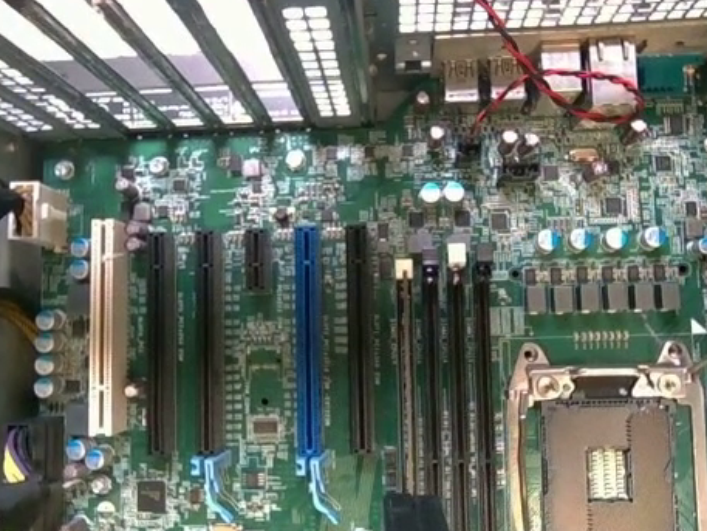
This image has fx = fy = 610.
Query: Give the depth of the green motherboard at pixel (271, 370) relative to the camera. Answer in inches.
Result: That's 9.8 inches.
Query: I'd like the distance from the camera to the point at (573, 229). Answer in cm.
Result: The camera is 23.8 centimeters from the point at (573, 229).
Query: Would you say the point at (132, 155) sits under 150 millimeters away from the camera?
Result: no
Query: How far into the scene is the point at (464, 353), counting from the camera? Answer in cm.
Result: Its depth is about 24.1 centimeters.
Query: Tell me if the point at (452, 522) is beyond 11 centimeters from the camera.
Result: yes
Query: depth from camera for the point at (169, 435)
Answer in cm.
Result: Somewhere near 24.5 centimeters.
